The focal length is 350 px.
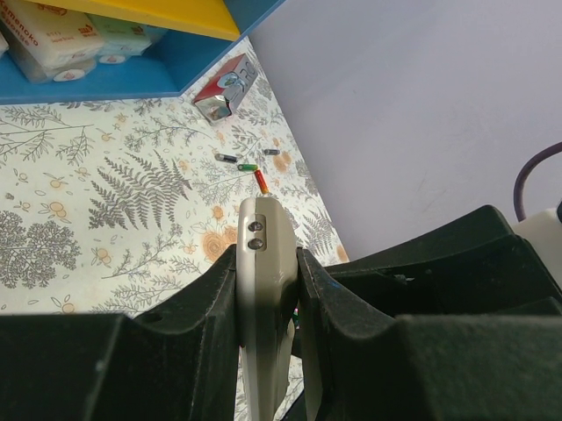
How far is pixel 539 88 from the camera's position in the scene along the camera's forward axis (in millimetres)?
581

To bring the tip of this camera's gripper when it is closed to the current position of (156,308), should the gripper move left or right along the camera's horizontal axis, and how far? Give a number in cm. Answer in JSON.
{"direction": "left", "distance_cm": 2.7}

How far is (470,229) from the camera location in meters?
0.175

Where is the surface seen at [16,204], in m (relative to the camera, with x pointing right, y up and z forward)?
(-0.223, 0.008, 0.294)

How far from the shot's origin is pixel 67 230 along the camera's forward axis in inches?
12.59

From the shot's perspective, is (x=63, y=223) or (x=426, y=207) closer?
(x=63, y=223)

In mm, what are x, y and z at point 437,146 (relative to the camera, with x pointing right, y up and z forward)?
(325, 133, 680)

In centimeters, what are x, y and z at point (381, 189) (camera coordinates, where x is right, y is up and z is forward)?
(23.5, 5.2, 75.3)

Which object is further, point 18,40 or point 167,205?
point 167,205

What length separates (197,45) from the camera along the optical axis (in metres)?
0.468

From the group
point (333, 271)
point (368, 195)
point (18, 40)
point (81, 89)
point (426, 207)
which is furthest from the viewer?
point (368, 195)

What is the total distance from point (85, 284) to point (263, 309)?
269 millimetres

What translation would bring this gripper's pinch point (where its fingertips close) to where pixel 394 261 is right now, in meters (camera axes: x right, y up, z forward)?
(0.064, -0.007, 0.028)

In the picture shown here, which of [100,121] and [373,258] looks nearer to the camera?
[373,258]

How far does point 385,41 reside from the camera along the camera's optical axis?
0.695 metres

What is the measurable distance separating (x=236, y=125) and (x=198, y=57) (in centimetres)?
15.8

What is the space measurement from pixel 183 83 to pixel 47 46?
0.209 meters

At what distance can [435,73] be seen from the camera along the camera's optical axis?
2.160 ft

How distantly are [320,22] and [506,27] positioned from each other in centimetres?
35.8

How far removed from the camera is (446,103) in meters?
0.658

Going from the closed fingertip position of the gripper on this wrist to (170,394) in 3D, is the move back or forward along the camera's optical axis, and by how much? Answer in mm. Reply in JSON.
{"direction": "back", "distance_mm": 94}

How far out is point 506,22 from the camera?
0.589 meters

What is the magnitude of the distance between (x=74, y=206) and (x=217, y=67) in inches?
15.93

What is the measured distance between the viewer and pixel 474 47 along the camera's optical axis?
618mm

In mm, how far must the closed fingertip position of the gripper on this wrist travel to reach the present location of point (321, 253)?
542

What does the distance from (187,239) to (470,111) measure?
56.7cm

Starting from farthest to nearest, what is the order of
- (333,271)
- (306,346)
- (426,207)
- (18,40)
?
1. (426,207)
2. (18,40)
3. (333,271)
4. (306,346)
